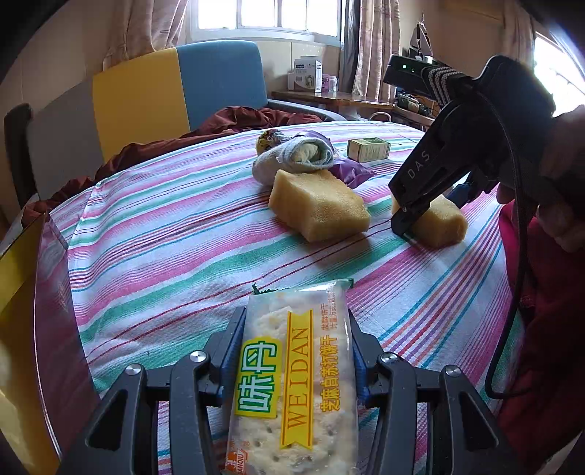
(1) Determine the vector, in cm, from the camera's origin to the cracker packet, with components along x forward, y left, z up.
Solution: 6.4, -0.1, -5.9
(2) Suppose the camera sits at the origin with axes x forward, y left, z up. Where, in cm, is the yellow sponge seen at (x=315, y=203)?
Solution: 15.5, -1.7, 3.7
